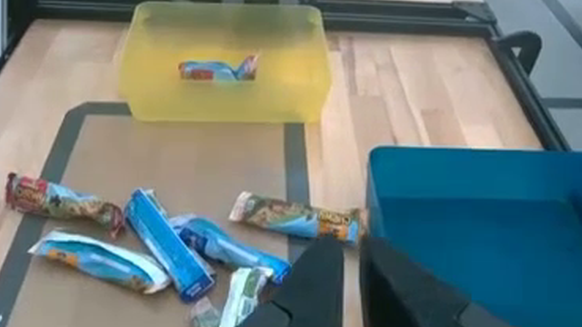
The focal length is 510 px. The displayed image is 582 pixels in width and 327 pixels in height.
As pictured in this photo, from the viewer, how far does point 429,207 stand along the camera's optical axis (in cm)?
56.2

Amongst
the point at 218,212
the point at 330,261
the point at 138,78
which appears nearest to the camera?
the point at 330,261

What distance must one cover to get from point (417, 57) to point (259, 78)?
9.66 inches

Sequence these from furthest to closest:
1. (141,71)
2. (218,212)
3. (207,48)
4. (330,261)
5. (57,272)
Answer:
(207,48), (141,71), (218,212), (57,272), (330,261)

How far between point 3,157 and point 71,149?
0.07m

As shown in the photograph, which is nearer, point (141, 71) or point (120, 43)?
point (141, 71)

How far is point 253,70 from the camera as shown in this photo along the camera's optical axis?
2.226ft

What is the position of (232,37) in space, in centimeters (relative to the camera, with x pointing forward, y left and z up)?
(74.4, 8.5, 18.2)

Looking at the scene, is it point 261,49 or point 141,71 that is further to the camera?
point 261,49

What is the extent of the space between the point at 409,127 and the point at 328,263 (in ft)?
1.94

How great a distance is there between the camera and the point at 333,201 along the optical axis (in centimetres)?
56.2

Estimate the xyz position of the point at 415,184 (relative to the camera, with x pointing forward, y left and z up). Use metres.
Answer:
(0.556, -0.136, -0.023)

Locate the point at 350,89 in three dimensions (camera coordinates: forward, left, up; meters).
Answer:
(0.707, -0.083, 0.102)

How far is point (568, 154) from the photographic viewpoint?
0.54 metres

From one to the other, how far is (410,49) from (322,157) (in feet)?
0.94

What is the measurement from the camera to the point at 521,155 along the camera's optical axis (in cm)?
53.7

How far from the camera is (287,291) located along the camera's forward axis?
3.05 inches

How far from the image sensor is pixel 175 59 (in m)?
0.71

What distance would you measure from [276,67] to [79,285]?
0.40 metres

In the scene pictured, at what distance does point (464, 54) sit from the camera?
30.97 inches

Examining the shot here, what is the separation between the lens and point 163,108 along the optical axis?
2.024ft

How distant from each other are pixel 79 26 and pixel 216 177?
37.5 cm

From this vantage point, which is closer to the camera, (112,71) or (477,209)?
(477,209)
